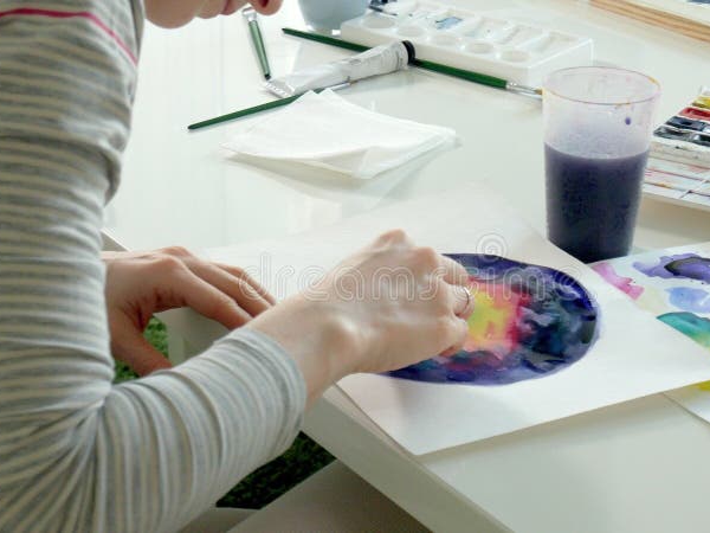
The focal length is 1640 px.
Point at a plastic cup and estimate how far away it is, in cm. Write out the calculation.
Location: (595, 156)
Endpoints: (588, 261), (602, 66)
Span in the image = sqrt((602 - 588)**2 + (261 - 66)**2) = 196 px
Actual span ~ 11.8 cm
Distance from the camera = focal length * actual span / span in the image = 1640 * 11.8 / 196 = 98.7 cm
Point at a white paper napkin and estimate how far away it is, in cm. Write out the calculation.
Location: (337, 137)
Endpoints: (221, 145), (456, 140)
Span in the image = sqrt((456 - 221)**2 + (145 - 140)**2) = 235 px
Actual span ~ 16.4 cm
Distance from the camera = focal length * actual span / span in the image = 1640 * 16.4 / 235 = 114.5 cm
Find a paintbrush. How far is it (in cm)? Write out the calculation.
Location: (430, 65)
Endpoints: (283, 30), (541, 94)
Span in the image = sqrt((541 - 283)**2 + (94 - 30)**2) = 266 px
Actual span ~ 20.4 cm
Distance from the camera = focal length * actual span / span in the image = 1640 * 20.4 / 266 = 125.8 cm
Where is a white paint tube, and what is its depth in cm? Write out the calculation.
Location: (344, 70)
Endpoints: (266, 89), (413, 51)
Span in the image = sqrt((413 - 266)**2 + (89 - 51)**2) = 152 px
Actual span ~ 11.7 cm
Distance from the camera = focal length * actual span / span in the image = 1640 * 11.7 / 152 = 126.2 cm
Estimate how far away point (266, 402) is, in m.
0.836
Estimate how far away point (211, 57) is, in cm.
132.8
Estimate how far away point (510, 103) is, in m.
1.232
